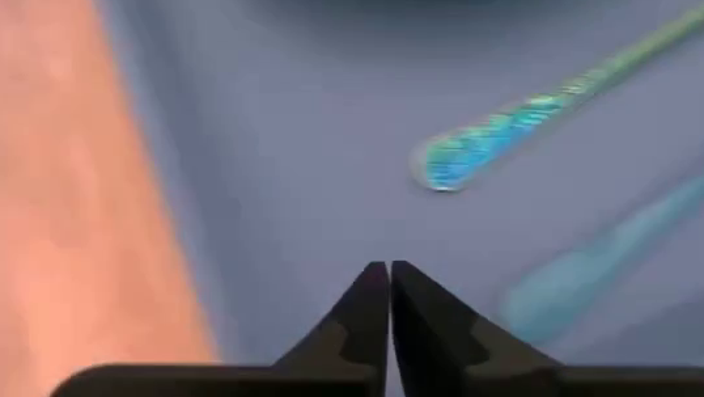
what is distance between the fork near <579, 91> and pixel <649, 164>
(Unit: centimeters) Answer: Approximately 3 centimeters.
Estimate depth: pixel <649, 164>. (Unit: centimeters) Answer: I'd say 14 centimeters.
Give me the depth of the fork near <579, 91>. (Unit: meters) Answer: Looks like 0.15 meters.
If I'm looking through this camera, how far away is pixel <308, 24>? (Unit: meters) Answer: Roughly 0.18 meters from the viewpoint.
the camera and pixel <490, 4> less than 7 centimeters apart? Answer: no
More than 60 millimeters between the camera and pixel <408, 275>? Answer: yes
